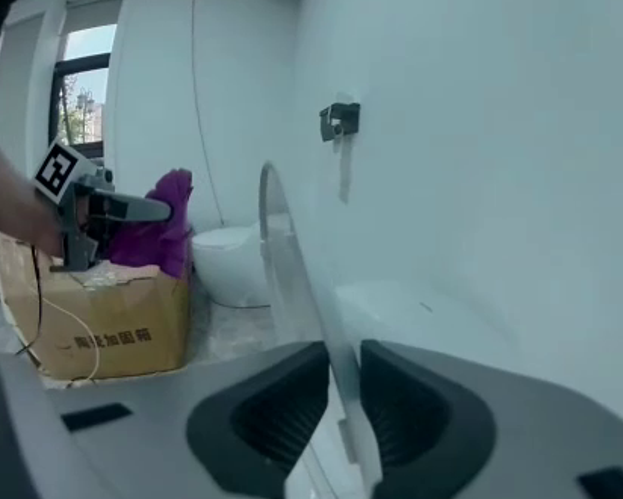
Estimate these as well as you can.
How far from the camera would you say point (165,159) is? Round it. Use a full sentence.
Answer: Point (165,159) has a depth from the camera of 1.6 meters.
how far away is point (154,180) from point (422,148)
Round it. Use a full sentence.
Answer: The 3D distance between point (422,148) and point (154,180) comes to 1.9 meters.
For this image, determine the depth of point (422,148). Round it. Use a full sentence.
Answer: The depth of point (422,148) is 0.5 meters.
